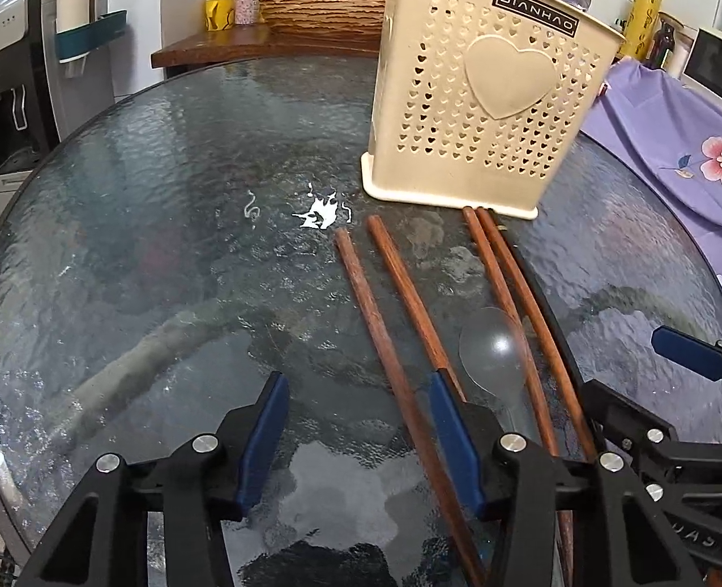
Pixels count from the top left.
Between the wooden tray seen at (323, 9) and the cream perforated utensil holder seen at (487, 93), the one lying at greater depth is the wooden tray.
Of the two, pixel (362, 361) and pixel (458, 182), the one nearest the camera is pixel (362, 361).
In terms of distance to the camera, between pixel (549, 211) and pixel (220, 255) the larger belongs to pixel (549, 211).
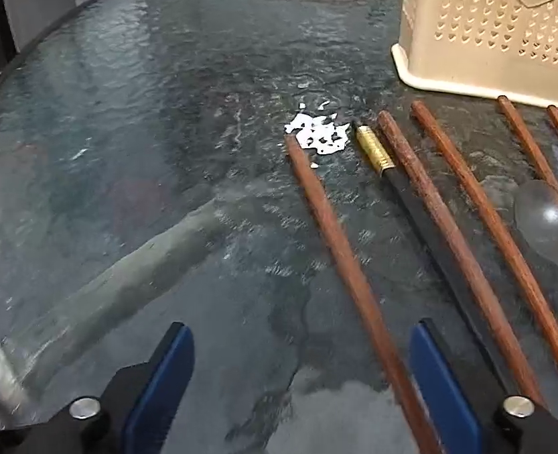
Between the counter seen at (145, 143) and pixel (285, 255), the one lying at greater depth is the counter seen at (145, 143).
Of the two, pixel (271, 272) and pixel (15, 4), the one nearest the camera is pixel (271, 272).
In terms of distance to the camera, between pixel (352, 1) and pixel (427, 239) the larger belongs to pixel (352, 1).
